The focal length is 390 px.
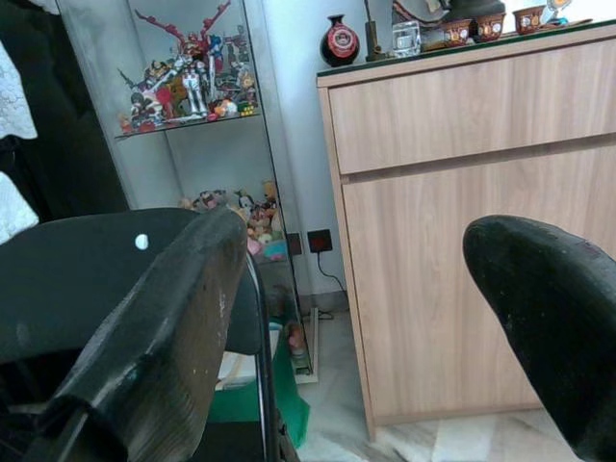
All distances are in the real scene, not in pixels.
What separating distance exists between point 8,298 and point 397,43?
79.8 cm

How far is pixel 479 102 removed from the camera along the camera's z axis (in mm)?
643

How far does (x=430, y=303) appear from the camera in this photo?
80.9 centimetres

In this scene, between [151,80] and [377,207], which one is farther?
[151,80]

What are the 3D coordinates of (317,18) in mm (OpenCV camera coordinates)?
(17, -579, 1069)

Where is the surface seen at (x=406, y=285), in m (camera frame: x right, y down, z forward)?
(0.195, 0.116, 0.792)

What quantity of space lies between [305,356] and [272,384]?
67.6cm

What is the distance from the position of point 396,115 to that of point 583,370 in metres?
0.635

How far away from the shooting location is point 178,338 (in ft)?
0.198

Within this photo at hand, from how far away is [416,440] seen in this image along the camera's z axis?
952 millimetres

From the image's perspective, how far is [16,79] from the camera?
2.734 feet

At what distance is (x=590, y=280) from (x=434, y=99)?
2.097ft

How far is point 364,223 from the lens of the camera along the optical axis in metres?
0.739

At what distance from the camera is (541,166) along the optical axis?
2.242 feet

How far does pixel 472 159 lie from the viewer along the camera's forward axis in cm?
68.3

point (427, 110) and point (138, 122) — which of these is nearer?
point (427, 110)

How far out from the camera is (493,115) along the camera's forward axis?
0.651 meters

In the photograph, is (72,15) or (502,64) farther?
(72,15)

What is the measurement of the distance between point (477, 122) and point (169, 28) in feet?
2.782

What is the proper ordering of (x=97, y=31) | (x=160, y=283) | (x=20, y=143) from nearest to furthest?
(x=160, y=283)
(x=20, y=143)
(x=97, y=31)

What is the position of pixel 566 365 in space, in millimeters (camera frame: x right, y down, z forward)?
(45, 24, 69)

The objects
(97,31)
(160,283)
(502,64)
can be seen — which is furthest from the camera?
(97,31)

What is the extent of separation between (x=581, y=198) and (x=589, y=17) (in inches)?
26.33
